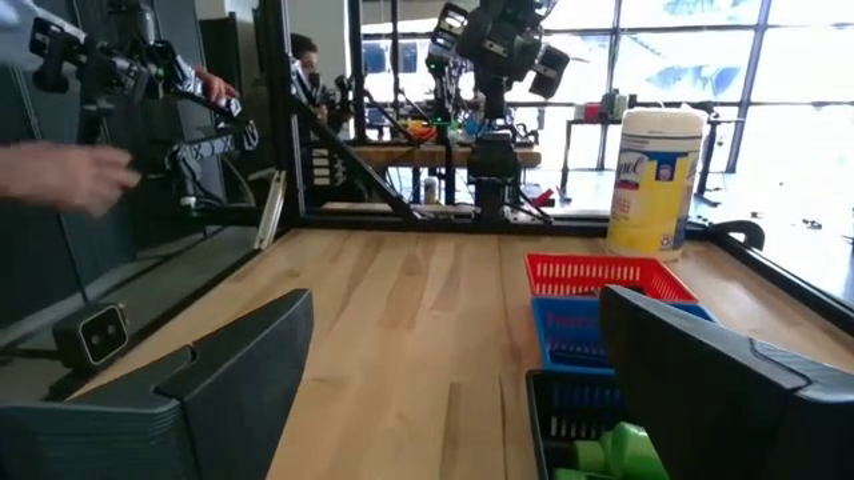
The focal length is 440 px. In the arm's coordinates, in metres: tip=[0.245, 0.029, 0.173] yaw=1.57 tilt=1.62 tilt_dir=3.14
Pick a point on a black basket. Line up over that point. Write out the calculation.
Black basket: pixel (577, 402)
Going straight down, the gripper lands: below the picture
Error right in the picture: about 0.091 m
Error up in the picture: about 0.161 m
Picture right, in the arm's axes = (cos(yaw), sin(yaw)) = (cos(1.57), sin(1.57)) = (0.001, 1.000)
Picture up, in the arm's axes = (-sin(yaw), cos(yaw)) = (-1.000, 0.001)
Move = error right * picture right + error up * picture up = 0.091 * (0.001, 1.000) + 0.161 * (-1.000, 0.001) = (-0.161, 0.091) m
Goal = tip + move = (0.245, 0.029) + (-0.161, 0.091) = (0.084, 0.120) m
Distance to move = sqrt((-0.161)^2 + 0.091^2) = 0.185 m
Lined up before moving (within 0.02 m)? 0.185 >= 0.02, so no
